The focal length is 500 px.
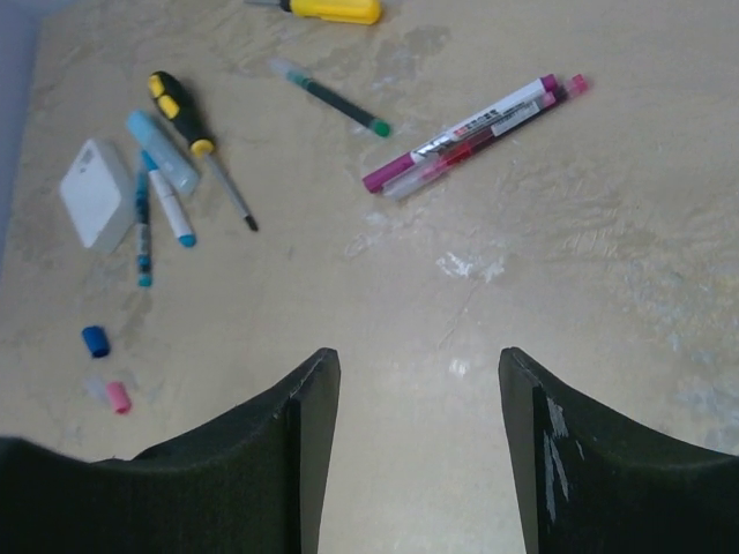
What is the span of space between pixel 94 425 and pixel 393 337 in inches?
13.44

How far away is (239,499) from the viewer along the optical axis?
6.9cm

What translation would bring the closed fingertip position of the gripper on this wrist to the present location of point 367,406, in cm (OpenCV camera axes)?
(-1.5, 5.7, 18.4)

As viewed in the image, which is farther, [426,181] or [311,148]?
[311,148]

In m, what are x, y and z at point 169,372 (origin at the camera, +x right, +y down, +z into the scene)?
(-0.171, 0.082, 0.451)

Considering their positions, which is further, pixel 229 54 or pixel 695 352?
pixel 229 54

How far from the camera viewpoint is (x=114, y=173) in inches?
20.21

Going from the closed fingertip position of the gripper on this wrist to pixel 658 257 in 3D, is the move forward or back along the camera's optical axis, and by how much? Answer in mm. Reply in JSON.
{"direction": "forward", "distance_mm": 96}

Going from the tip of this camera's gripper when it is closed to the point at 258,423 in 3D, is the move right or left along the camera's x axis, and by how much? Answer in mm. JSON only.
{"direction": "left", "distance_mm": 35}

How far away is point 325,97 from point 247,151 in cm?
9.1

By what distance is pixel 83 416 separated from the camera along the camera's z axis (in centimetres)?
51.4

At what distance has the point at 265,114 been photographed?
0.431 metres

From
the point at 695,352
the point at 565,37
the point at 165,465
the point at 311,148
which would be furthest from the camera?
the point at 311,148

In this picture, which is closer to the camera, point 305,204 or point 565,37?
point 565,37

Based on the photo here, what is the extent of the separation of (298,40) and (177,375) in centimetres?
29.8

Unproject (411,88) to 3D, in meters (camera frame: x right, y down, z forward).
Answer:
(0.030, -0.131, 0.350)

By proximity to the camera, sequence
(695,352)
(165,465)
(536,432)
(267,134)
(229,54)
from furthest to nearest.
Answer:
1. (229,54)
2. (267,134)
3. (695,352)
4. (536,432)
5. (165,465)

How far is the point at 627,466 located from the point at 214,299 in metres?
0.406

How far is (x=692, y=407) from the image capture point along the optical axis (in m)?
0.225

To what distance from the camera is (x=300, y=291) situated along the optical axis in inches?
14.91

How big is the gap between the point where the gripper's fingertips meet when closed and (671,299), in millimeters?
165

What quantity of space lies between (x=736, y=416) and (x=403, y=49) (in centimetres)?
30.7

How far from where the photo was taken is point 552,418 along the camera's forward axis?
0.089m

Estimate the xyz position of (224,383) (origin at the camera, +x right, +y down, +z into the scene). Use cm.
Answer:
(-11.3, 8.5, 41.0)

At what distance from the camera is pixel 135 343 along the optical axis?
0.484 meters

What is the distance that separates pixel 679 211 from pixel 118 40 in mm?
599

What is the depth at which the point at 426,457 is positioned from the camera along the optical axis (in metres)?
0.301
